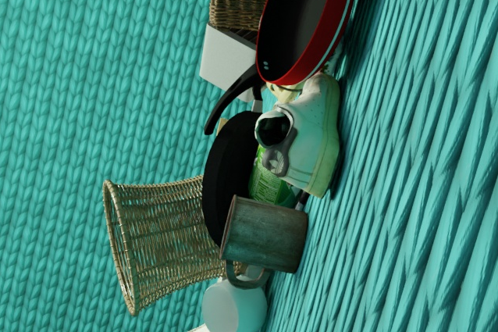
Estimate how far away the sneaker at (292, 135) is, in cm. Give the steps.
Edge pixels: (319, 72), (319, 198)
True size parallel to the image plane ≈ 16.0 cm
Apparent size = 198 − 72 = 126 px
Focal length ≈ 720 px
Distance from the camera = focal length × true size / apparent size = 720 × 16.0 / 126 = 91.4 cm
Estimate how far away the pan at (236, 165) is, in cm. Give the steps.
Edge pixels: (236, 80), (220, 244)
True size parallel to the image plane ≈ 26.0 cm
Apparent size = √((236 − 220)² + (244 − 80)²) = 165 px
Distance from the camera = focal length × true size / apparent size = 720 × 26.0 / 165 = 113.5 cm
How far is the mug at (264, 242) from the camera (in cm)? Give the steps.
Edge pixels: (222, 238), (306, 238)
True size parallel to the image plane ≈ 11.4 cm
Apparent size = 306 − 222 = 84 px
Distance from the camera = focal length × true size / apparent size = 720 × 11.4 / 84 = 97.7 cm
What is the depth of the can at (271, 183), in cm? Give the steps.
Edge pixels: (262, 147), (249, 198)
True size parallel to the image plane ≈ 7.7 cm
Apparent size = √((262 − 249)² + (198 − 147)²) = 53 px
Distance from the camera = focal length × true size / apparent size = 720 × 7.7 / 53 = 104.6 cm
